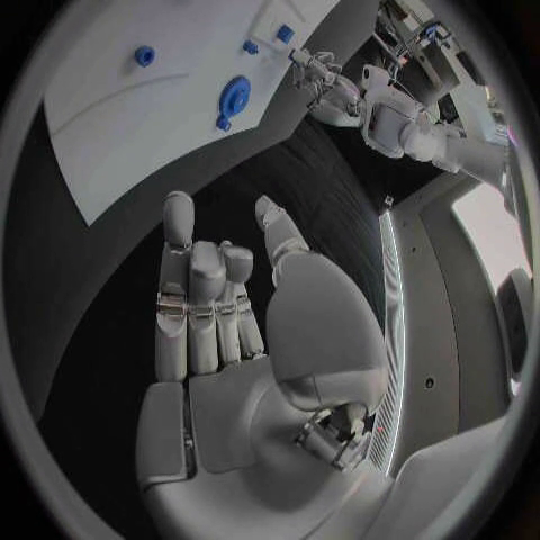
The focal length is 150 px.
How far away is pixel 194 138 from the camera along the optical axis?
0.19 metres

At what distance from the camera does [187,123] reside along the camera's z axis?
0.16 m

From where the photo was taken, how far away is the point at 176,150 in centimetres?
17.6

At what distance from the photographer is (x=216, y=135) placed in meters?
0.23

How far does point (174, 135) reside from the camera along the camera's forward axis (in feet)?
0.51

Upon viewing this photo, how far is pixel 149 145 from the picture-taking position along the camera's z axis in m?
0.13
